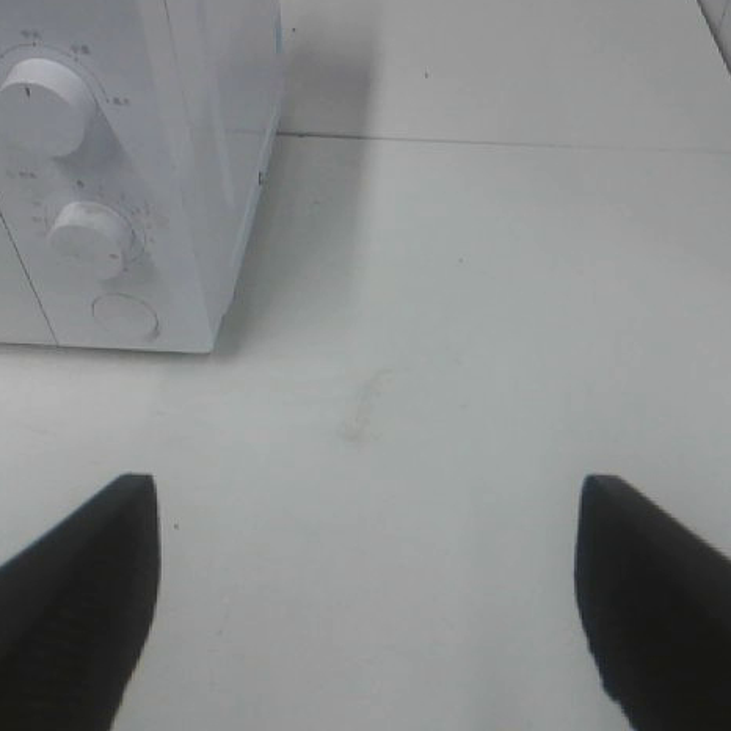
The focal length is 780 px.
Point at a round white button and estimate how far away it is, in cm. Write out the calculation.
Location: (47, 107)
Opposite edges: (25, 146), (65, 66)
Span in the image = √((65 - 25)² + (146 - 66)²) = 89 px
Real span ≈ 3.9 cm
Depth = focal length · real span / span in the image = 780 · 3.9 / 89 = 34.2 cm
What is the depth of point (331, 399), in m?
0.455
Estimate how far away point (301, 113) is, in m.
0.657
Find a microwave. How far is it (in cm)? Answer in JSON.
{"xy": [72, 134], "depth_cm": 33.2}
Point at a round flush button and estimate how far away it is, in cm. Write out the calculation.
Location: (124, 316)
Opposite edges: (93, 304), (158, 330)
Span in the image = √((158 - 93)² + (330 - 304)²) = 70 px
Real span ≈ 3.7 cm
Depth = focal length · real span / span in the image = 780 · 3.7 / 70 = 41.2 cm
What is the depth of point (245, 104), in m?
0.501
